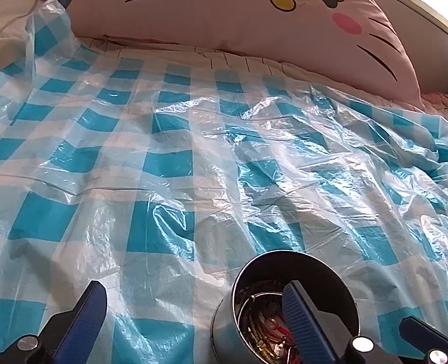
1. Depth reading at the point at (109, 158)? [centimetres] Tell me briefly.
Roughly 30.9 centimetres.
2. Could you tell me how far apart the point at (81, 94) and the point at (315, 221) really are? [centimetres] Answer in a sentence.
My estimate is 42.4 centimetres.
3. how far away is the point at (81, 94) from the camera in this shot
[centimetres] Answer in a sentence.
It's 44.8 centimetres away.
4. Which is farther from the spot the photo was taken from, the point at (315, 221) or the point at (77, 126)? Answer in a sentence.
The point at (77, 126) lies farther out.
5. Measure how far the point at (77, 126) and the point at (129, 288) are from each other. [centimetres] Tell me briefly.
Around 26.6 centimetres.
6. Tell me how far it is between the point at (181, 145) and the point at (109, 158). [centimetres] Tell me briefly.
9.6 centimetres or so.
